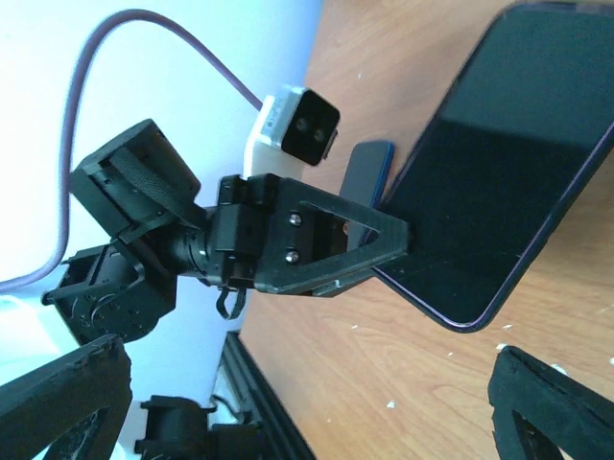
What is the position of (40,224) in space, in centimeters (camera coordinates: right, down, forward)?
(-43.6, -0.6, 60.9)

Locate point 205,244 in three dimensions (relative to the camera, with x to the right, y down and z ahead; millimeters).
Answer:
(-67, 11, 249)

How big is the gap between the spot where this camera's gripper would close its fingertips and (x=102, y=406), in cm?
5.0

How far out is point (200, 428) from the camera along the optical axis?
0.411 metres

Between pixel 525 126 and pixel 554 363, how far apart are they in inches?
4.66

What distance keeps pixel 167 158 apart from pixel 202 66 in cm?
50.4

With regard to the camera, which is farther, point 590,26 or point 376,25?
point 376,25

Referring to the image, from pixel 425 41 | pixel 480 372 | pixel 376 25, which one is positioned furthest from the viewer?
pixel 376 25

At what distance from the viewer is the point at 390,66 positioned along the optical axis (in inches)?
15.75

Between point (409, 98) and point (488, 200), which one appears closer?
point (488, 200)

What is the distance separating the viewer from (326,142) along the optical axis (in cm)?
25.4

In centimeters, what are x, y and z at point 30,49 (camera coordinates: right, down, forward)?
(-43.1, -27.9, 57.9)

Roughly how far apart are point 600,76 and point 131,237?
0.886 ft

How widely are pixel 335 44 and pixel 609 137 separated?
50.0cm

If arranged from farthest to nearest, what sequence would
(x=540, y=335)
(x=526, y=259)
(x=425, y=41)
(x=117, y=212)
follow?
(x=425, y=41) > (x=117, y=212) > (x=540, y=335) > (x=526, y=259)

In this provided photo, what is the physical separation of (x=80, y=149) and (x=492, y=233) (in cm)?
66.1

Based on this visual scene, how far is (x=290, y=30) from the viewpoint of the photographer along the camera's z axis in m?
0.733

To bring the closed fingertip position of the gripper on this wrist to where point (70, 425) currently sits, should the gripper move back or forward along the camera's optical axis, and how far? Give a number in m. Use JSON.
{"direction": "back", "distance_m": 0.021}

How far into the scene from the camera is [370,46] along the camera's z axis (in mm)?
456

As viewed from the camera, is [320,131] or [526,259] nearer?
[526,259]

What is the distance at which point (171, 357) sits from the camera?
2.339 feet

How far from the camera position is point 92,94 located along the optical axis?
24.30 inches

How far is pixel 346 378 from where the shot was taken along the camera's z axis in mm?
342

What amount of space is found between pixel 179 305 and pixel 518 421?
2.273ft

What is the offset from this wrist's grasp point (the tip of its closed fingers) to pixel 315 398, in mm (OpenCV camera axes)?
(7, 142, 289)

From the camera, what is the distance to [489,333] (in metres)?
0.221

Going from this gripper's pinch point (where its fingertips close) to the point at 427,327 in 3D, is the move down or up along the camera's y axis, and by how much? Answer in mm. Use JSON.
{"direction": "down", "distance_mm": 38}
